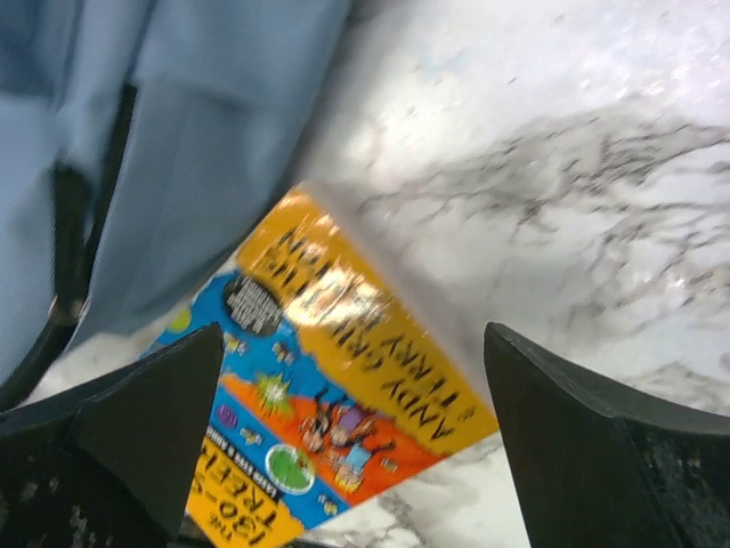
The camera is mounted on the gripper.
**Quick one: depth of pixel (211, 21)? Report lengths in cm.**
Approximately 14.7 centimeters

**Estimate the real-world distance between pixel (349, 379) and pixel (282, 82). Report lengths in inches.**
Approximately 4.9 inches

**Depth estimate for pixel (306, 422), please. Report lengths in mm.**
Approximately 214 millimeters

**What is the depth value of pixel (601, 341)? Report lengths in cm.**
Approximately 17.9 centimeters

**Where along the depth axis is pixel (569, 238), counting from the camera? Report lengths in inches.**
Approximately 6.8 inches

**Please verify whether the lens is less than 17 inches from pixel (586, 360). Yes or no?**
Yes

